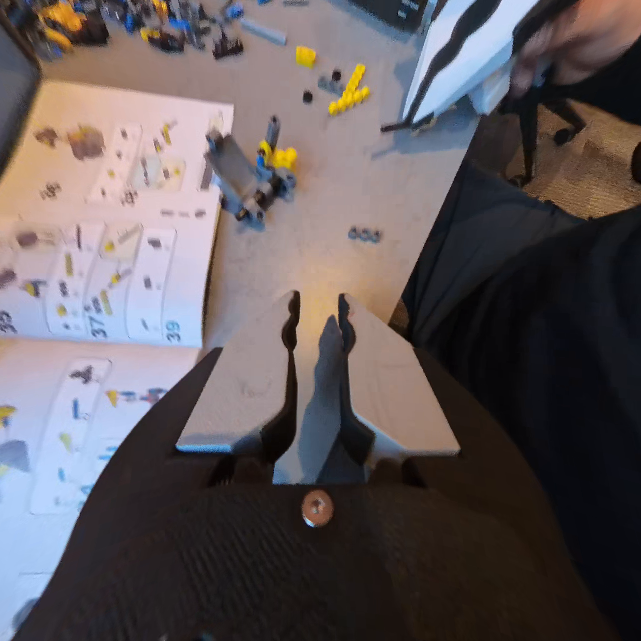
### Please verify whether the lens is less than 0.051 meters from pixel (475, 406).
No

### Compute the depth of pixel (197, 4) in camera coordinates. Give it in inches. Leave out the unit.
8

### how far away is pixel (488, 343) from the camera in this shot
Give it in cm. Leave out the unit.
24

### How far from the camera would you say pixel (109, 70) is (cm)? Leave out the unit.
20

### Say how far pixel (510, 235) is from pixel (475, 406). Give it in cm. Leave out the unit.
32

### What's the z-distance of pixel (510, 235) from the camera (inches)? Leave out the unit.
12

